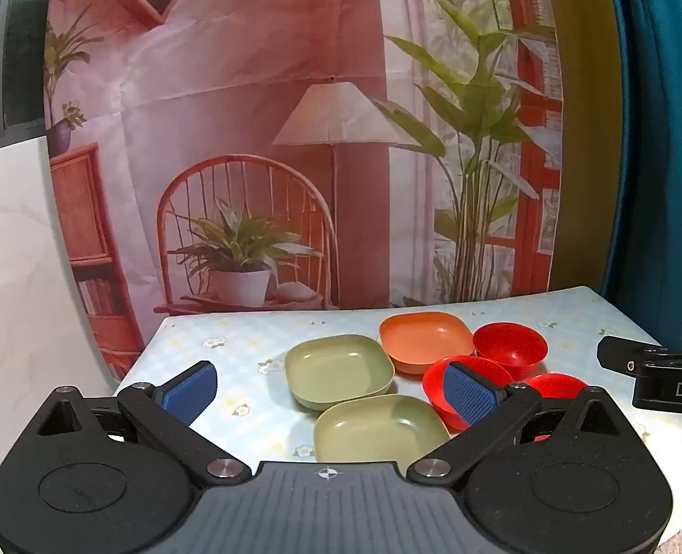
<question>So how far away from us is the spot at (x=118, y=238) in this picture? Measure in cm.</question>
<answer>Around 73.3 cm</answer>
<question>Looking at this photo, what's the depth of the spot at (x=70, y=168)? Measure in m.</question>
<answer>Around 0.655 m</answer>
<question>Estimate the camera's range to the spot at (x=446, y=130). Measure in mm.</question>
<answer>Around 627 mm</answer>
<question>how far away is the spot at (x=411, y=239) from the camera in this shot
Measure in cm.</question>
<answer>Around 72.4 cm</answer>
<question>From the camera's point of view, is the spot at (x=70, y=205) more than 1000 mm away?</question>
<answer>No</answer>
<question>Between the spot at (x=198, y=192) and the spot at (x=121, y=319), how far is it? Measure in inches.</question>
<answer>Around 17.3 in</answer>
